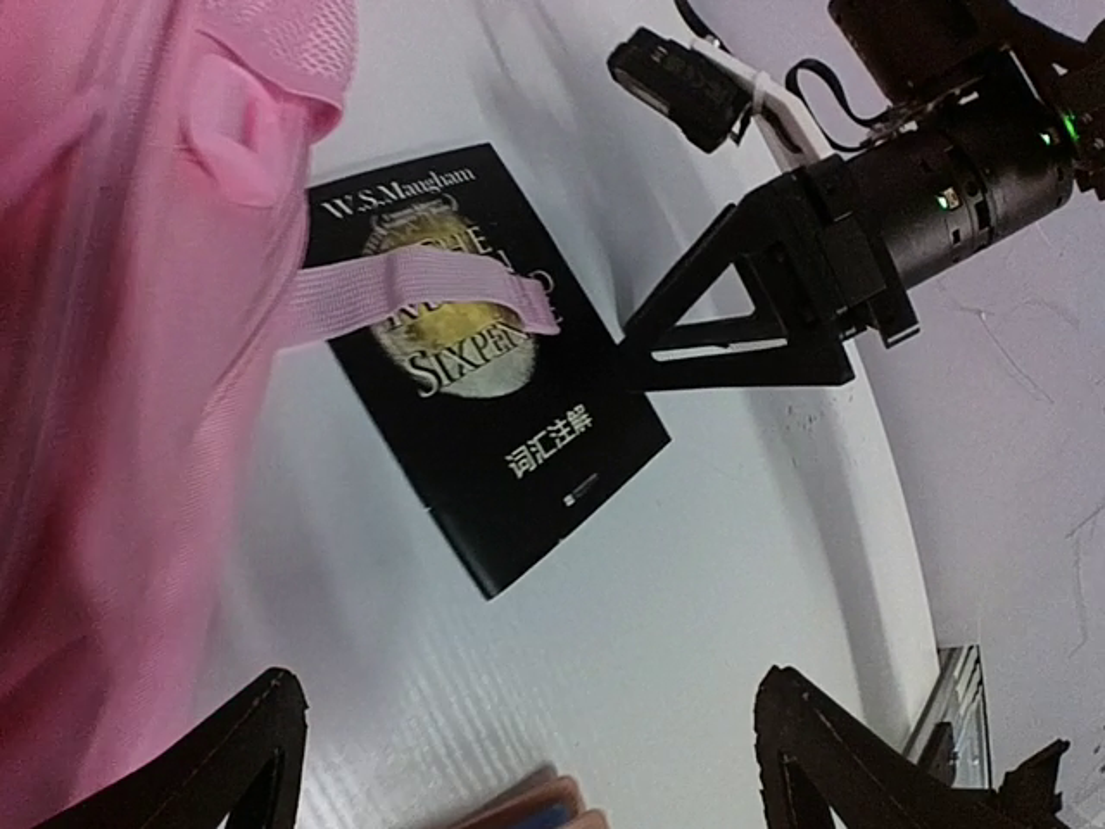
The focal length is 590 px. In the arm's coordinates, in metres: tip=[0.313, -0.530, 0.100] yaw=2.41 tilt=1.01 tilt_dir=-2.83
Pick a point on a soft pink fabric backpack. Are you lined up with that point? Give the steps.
Soft pink fabric backpack: pixel (163, 121)
Where the gripper would land if lowered vertically: (352, 661)
Gap right in the picture ≈ -0.083 m
Gap up in the picture ≈ 0.094 m
Picture right, in the arm's axes = (cos(yaw), sin(yaw)) = (cos(2.41), sin(2.41)) = (-0.744, 0.668)
Picture up, in the arm's axes = (-sin(yaw), cos(yaw)) = (-0.668, -0.744)
Move = gap right × picture right + gap up × picture up = -0.083 × (-0.744, 0.668) + 0.094 × (-0.668, -0.744) = (-0.001, -0.125) m
New position = tip + move = (0.313, -0.530) + (-0.001, -0.125) = (0.312, -0.655) m
Length of the move = √((-0.001)² + (-0.125)²) = 0.125 m
Lined up (within 0.02 m)? 0.125 ≥ 0.02, so no
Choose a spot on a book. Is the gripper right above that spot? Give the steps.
Book: pixel (515, 430)
Where the gripper would land if lowered vertically: (352, 661)
Gap right in the picture ≈ 0.054 m
Gap up in the picture ≈ 0.083 m
Picture right, in the arm's axes = (cos(yaw), sin(yaw)) = (cos(2.41), sin(2.41)) = (-0.744, 0.668)
Picture up, in the arm's axes = (-sin(yaw), cos(yaw)) = (-0.668, -0.744)
Move = gap right × picture right + gap up × picture up = 0.054 × (-0.744, 0.668) + 0.083 × (-0.668, -0.744) = (-0.096, -0.026) m
New position = tip + move = (0.313, -0.530) + (-0.096, -0.026) = (0.217, -0.556) m
Length of the move = √((-0.096)² + (-0.026)²) = 0.099 m
Lined up (within 0.02 m)? 0.099 ≥ 0.02, so no
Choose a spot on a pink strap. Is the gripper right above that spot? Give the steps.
Pink strap: pixel (342, 297)
Where the gripper would land if lowered vertically: (352, 661)
Gap right in the picture ≈ -0.017 m
Gap up in the picture ≈ 0.115 m
Picture right, in the arm's axes = (cos(yaw), sin(yaw)) = (cos(2.41), sin(2.41)) = (-0.744, 0.668)
Picture up, in the arm's axes = (-sin(yaw), cos(yaw)) = (-0.668, -0.744)
Move = gap right × picture right + gap up × picture up = -0.017 × (-0.744, 0.668) + 0.115 × (-0.668, -0.744) = (-0.064, -0.097) m
New position = tip + move = (0.313, -0.530) + (-0.064, -0.097) = (0.249, -0.627) m
Length of the move = √((-0.064)² + (-0.097)²) = 0.116 m
Lined up (within 0.02 m)? 0.116 ≥ 0.02, so no
